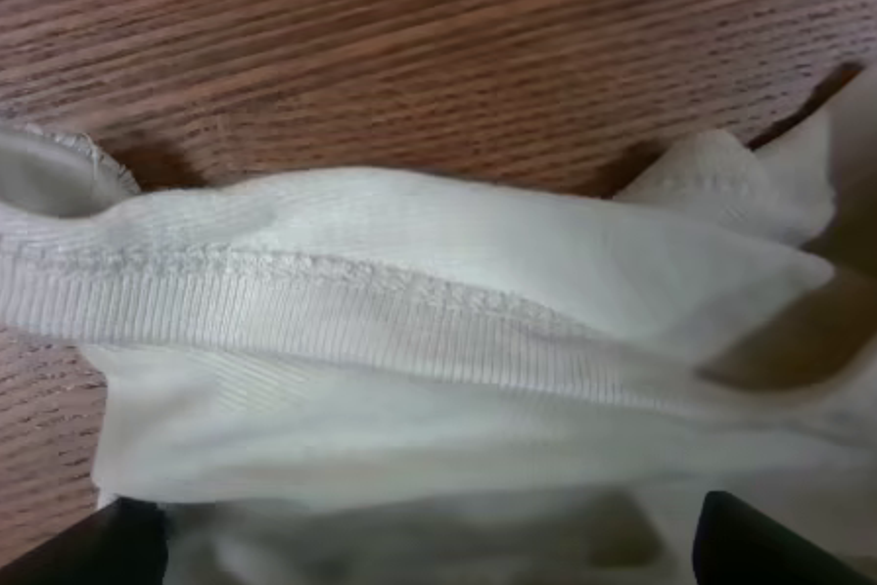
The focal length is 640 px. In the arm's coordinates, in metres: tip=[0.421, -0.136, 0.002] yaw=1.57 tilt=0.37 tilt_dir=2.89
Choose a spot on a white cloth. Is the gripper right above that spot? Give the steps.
White cloth: pixel (455, 372)
Where the gripper would land: (426, 503)
Error right in the picture ≈ 0.003 m
Error up in the picture ≈ 0.023 m
Picture right, in the arm's axes = (cos(yaw), sin(yaw)) = (cos(1.57), sin(1.57)) = (0.001, 1.000)
Picture up, in the arm's axes = (-sin(yaw), cos(yaw)) = (-1.000, 0.001)
Move = error right × picture right + error up × picture up = 0.003 × (0.001, 1.000) + 0.023 × (-1.000, 0.001) = (-0.023, 0.003) m
Target = tip + move = (0.421, -0.136) + (-0.023, 0.003) = (0.398, -0.133) m
Distance to move = √((-0.023)² + 0.003²) = 0.023 m
Lined up (within 0.02 m)? 0.023 ≥ 0.02, so no
